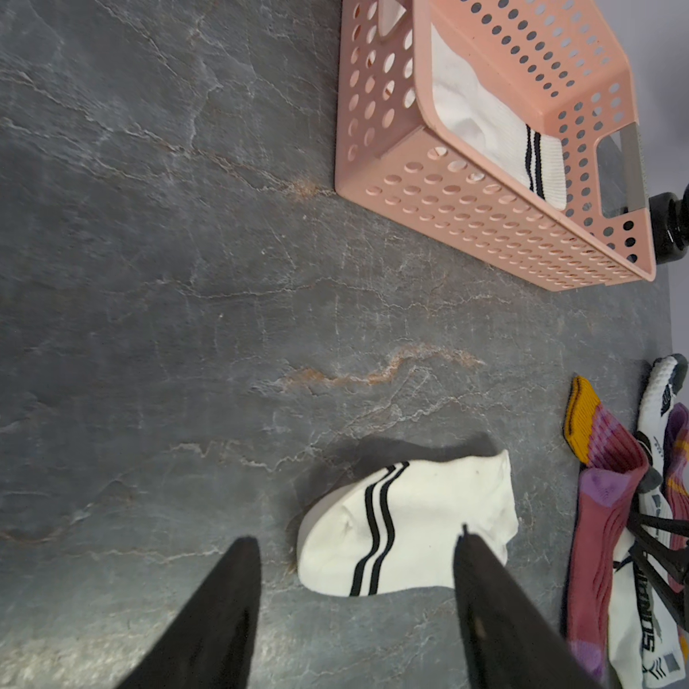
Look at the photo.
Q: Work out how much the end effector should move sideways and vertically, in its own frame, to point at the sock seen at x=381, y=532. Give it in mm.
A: right 18 and down 99
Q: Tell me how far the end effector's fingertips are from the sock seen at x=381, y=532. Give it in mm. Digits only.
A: 132
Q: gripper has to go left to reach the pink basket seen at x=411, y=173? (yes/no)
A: No
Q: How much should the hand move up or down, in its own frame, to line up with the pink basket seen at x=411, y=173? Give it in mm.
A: up 69
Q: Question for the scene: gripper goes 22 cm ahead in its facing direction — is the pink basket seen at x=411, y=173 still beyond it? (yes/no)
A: No
